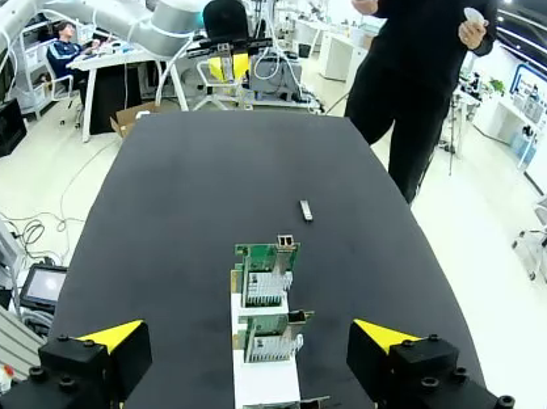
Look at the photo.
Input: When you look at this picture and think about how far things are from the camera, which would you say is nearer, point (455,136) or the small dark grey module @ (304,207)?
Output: It's the small dark grey module @ (304,207).
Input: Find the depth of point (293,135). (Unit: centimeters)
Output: I'd estimate 73.2 centimeters.
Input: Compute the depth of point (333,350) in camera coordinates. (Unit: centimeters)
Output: Maybe 32.8 centimeters.
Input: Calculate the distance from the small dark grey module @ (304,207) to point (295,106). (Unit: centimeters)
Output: 235.1 centimeters or so.
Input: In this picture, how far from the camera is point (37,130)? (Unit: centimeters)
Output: Looks like 227.6 centimeters.
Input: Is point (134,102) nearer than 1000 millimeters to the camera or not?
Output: nope
